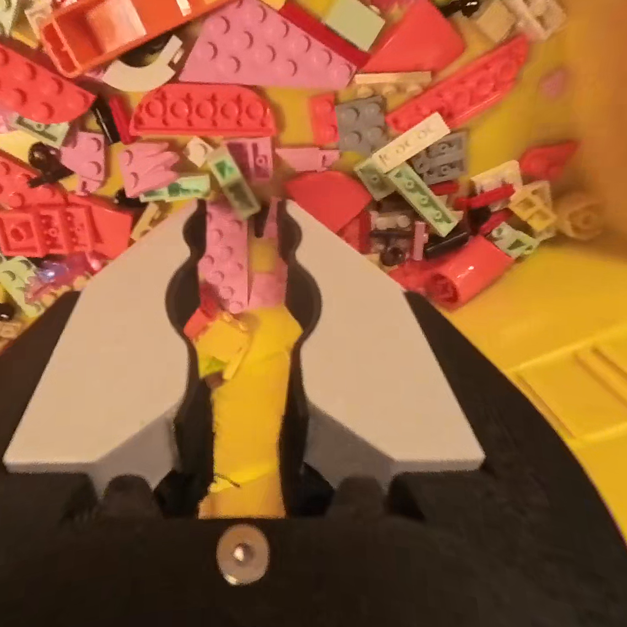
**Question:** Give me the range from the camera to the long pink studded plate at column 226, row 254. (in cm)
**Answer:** Roughly 16.1 cm

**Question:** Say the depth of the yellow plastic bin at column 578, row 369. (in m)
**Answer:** Roughly 0.152 m

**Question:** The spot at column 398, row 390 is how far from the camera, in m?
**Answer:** Roughly 0.080 m

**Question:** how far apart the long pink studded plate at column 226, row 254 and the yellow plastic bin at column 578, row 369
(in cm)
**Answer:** Roughly 11.8 cm

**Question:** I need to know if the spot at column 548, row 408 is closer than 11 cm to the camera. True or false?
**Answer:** False

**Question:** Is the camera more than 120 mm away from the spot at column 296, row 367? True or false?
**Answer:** False

